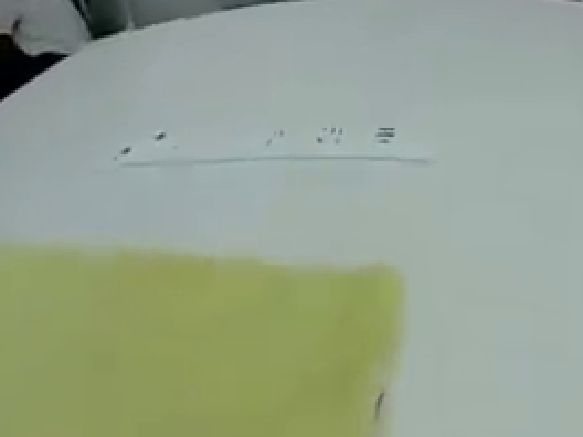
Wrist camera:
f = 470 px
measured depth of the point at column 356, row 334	20.1 centimeters
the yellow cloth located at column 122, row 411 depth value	18.2 centimeters
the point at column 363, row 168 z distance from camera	31.7 centimeters
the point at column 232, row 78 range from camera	52.0 centimeters
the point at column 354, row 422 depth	16.5 centimeters
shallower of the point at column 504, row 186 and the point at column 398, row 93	the point at column 504, row 186
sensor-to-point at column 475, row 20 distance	59.2 centimeters
